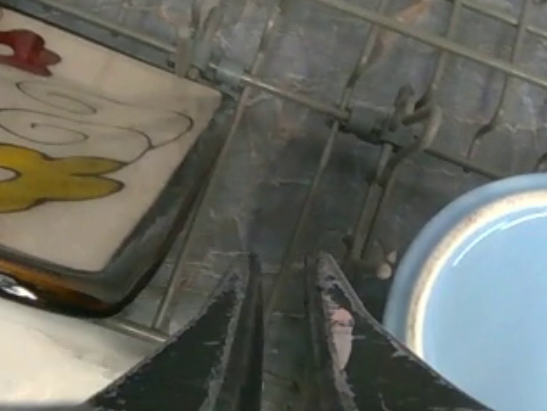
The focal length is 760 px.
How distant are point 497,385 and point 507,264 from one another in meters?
0.035

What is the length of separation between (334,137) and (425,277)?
0.348 feet

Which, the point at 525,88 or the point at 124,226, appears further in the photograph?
the point at 525,88

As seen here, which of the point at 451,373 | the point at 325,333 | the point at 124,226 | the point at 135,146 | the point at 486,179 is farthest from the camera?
the point at 486,179

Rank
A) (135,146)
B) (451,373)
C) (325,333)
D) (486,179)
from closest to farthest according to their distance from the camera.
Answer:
(325,333)
(135,146)
(451,373)
(486,179)

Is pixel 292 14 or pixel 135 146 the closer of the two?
pixel 135 146

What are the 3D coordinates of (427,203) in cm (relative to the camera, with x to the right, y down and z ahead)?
(6.6, -0.1, 32.2)

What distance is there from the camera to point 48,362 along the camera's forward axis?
4.85 inches

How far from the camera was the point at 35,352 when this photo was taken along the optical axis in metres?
0.121

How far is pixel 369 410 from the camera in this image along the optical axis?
0.251ft

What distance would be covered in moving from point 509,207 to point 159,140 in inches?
4.13

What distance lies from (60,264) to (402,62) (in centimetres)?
25.8

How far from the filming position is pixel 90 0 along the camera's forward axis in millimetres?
319

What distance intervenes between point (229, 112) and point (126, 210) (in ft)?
0.638

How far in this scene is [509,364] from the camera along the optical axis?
0.219 metres

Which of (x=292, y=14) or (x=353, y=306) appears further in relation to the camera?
(x=292, y=14)

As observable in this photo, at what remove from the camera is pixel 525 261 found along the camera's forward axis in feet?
0.730

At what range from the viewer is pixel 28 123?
19.6cm

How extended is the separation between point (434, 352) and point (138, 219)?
118 millimetres

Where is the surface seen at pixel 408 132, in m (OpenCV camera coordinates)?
(0.057, -0.031, 0.317)

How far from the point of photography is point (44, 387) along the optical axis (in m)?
0.127

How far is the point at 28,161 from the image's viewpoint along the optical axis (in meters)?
0.161

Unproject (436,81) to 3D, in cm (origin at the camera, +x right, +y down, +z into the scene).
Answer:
(6.9, -5.2, 31.6)
